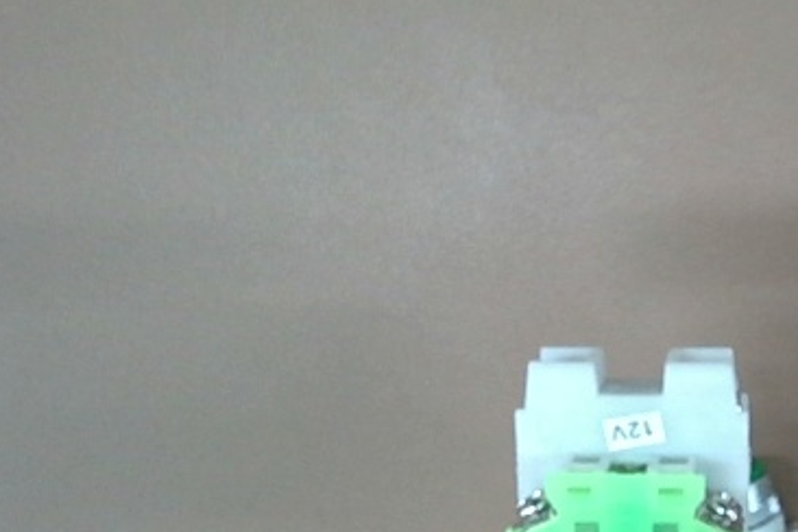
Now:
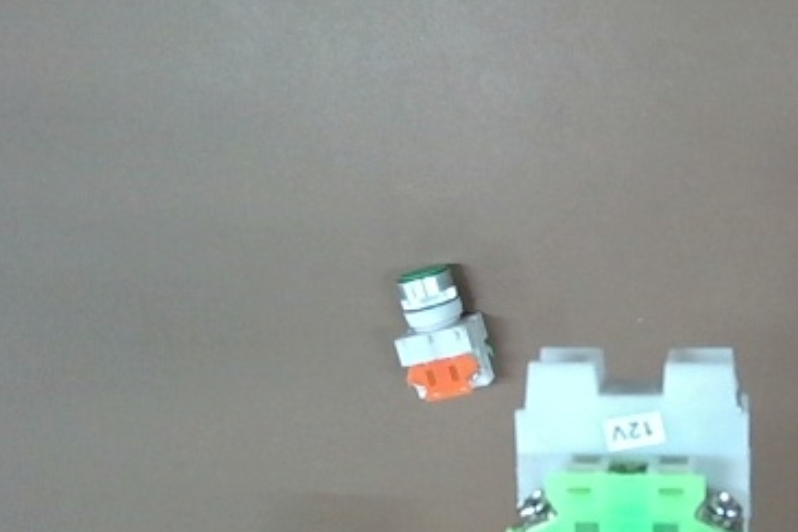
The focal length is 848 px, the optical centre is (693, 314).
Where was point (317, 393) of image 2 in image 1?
out of view
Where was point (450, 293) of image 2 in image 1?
[773, 505]
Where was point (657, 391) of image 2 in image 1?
moved
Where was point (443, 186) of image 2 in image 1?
[750, 352]
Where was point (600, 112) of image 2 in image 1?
out of view
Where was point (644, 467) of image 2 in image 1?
moved
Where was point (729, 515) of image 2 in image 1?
moved
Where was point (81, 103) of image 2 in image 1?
[259, 260]
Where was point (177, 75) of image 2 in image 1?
[389, 217]
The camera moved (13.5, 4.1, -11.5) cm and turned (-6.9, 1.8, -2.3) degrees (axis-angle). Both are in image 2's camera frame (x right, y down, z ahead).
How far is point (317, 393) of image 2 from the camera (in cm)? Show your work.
Match in image 1: out of view, so can't triangulate
Depth: about 44.8 cm
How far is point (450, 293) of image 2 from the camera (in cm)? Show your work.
Match in image 1: (773, 505)
Lens distortion: small
With the camera's turn undone = (773, 505) rotated by (6.9, -1.8, 2.3) degrees = (739, 402)
Disparity in x = 739 - 450 = 289 px
Pixels from centre = 739 - 693 = 46 px
Depth = (focal length * move right - pixels from centre * move ahead) / disparity = (848 * 13.5 - 46 * (-11.5)) / 289 = (11448 - (-529)) / 289 = 11977 / 289 = 41.4 cm
